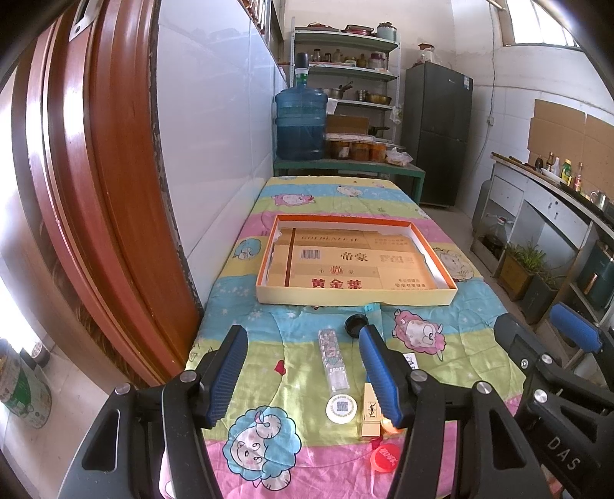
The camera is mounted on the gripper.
> The spot at (329,265) and the spot at (132,306): which one is nearer to the camera? Return JSON.
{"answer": "spot at (132,306)"}
> Which one is deeper in the image, the spot at (200,342) or the spot at (498,210)? Return JSON.
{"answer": "spot at (498,210)"}
> distance camera the spot at (430,197)
Measure in centimeters. Round it. Return JSON.
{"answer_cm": 204}
> Estimate the distance that separates the spot at (132,306) and the spot at (203,323). Measure in centimeters. Round it. Return JSON.
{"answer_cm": 11}
> How far is it from the spot at (430,197) over to the spot at (200,342) (centimeters)? Round it. Return JSON.
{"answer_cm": 240}
> What is the distance between the camera and the spot at (111,205) (centimeters)? Round it. Return JSON.
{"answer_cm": 14}
> How much distance separates the camera from the spot at (203,323) (centimeters)? Round it. Return JSON.
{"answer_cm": 29}
